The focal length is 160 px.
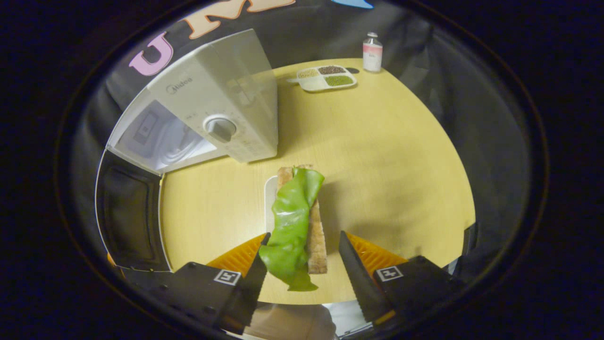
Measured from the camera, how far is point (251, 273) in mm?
75

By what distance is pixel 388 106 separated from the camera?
10.97 inches

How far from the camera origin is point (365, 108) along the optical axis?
0.29 meters

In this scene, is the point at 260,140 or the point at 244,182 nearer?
the point at 260,140

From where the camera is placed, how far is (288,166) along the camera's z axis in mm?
272

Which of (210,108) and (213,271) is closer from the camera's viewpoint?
(213,271)

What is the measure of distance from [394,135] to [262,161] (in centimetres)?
26.9

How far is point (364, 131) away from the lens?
268 mm

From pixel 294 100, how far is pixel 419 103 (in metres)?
0.34

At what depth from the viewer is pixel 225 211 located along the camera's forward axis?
0.27 meters

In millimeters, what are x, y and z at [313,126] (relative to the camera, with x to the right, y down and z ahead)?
(22, -109, 295)

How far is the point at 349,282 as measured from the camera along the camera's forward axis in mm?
174

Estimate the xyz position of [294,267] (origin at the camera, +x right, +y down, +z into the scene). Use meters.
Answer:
(-0.006, 0.076, 0.088)

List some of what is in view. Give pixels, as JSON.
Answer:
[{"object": "sandwich", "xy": [302, 221]}]

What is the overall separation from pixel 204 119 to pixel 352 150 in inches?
9.55

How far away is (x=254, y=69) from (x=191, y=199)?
34.5 centimetres

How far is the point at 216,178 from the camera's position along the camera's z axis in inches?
11.72

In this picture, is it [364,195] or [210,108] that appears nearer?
[210,108]
